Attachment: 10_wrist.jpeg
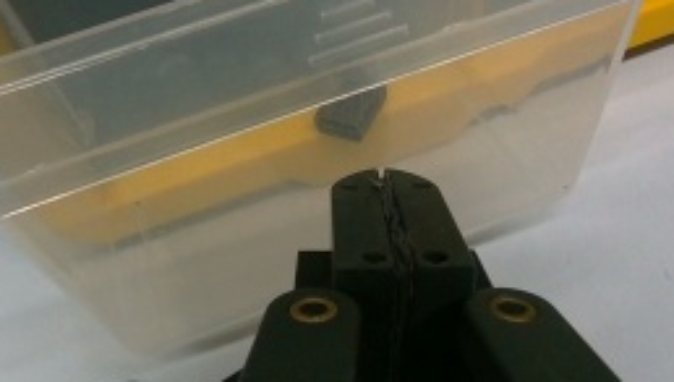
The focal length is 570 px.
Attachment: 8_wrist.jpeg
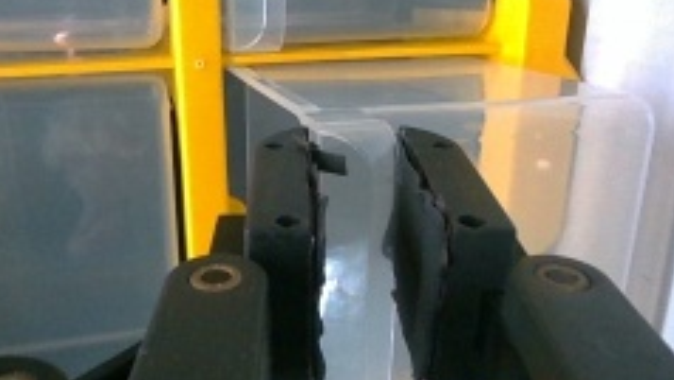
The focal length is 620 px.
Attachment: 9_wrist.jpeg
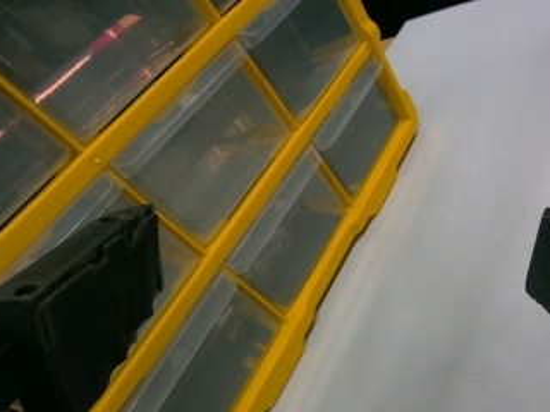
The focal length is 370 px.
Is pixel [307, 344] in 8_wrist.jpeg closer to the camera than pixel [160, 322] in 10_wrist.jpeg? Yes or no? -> Yes.
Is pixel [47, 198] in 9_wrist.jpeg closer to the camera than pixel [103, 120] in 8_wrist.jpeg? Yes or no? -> No.
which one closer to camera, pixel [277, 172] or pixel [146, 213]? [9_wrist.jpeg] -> pixel [146, 213]
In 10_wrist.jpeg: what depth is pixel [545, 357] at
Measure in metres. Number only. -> 0.06
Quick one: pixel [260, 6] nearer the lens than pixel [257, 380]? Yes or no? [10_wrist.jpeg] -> No.
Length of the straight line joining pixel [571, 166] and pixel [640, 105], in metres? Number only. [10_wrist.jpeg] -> 0.05
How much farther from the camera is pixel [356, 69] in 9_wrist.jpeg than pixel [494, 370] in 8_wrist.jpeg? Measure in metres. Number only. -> 0.25
